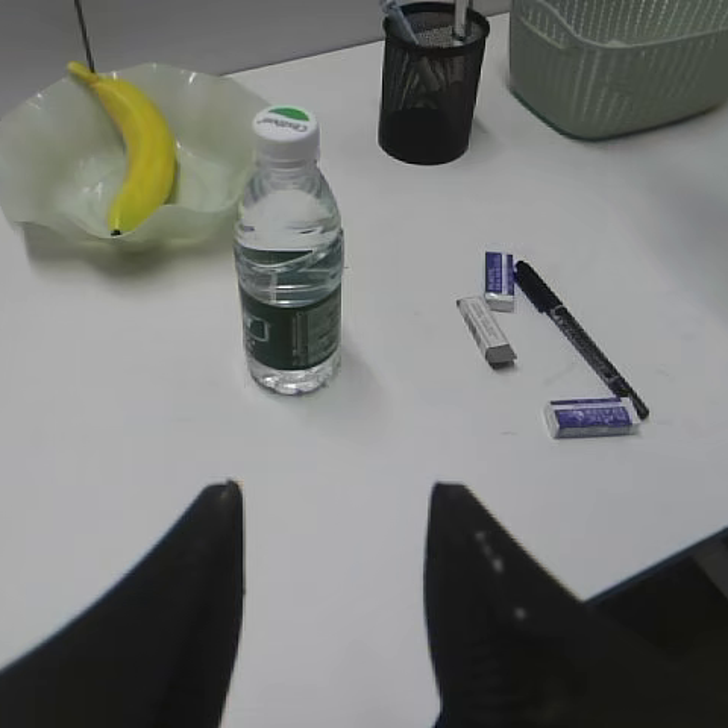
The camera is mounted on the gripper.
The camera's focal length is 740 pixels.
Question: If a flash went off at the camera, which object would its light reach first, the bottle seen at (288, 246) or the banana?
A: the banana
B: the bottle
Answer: B

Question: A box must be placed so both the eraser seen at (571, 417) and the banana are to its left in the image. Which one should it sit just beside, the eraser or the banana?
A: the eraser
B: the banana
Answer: A

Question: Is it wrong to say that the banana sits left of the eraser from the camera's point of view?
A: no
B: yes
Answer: A

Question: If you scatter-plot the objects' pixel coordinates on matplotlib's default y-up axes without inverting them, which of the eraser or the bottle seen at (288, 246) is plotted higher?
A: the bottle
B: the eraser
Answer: B

